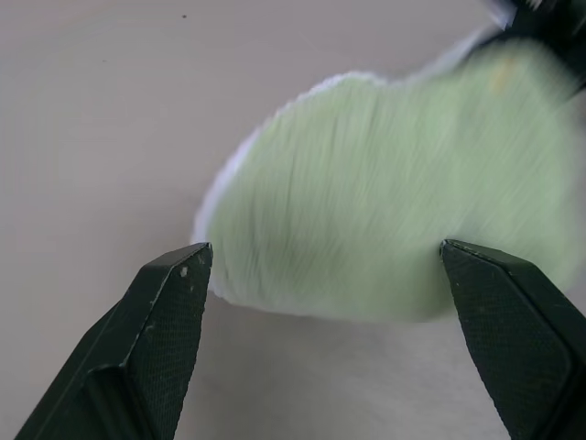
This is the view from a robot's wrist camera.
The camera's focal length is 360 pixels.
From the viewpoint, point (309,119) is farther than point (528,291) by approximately 1.9 in.
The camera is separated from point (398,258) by 3.9 in.
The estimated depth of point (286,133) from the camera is 4.6 in.
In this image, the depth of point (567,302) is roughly 2.6 in.
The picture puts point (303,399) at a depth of 5.0 in.
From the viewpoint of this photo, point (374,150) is 4.2 in away.
